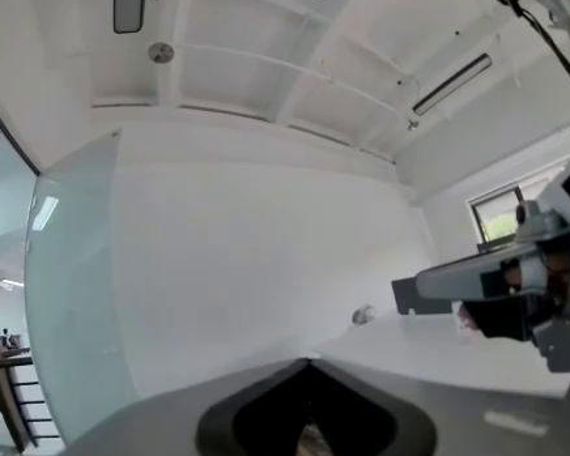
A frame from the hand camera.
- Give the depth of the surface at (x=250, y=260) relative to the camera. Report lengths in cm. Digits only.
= 156.4
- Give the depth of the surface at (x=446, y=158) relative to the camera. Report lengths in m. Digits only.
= 2.578
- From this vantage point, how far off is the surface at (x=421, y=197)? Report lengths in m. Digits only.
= 2.990
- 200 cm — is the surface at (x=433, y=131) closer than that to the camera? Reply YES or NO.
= NO
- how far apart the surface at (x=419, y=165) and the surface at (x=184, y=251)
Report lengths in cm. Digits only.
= 375.0
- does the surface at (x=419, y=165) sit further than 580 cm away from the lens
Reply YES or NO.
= NO
